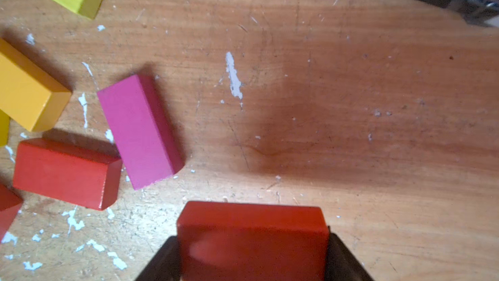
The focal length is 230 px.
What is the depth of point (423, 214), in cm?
14.1
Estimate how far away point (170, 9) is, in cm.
14.6
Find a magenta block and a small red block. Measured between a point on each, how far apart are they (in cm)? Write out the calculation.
Magenta block: at (129, 100), depth: about 13.5 cm
Small red block: at (64, 172), depth: about 14.0 cm
Offset in the image plane: about 5.9 cm
Depth offset = 14.0 - 13.5 = 0.5 cm
Straight-line distance = sqrt(offset in the image plane^2 + depth offset^2) = sqrt(5.9^2 + 0.5^2) = 5.9 cm
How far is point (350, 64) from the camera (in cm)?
13.9
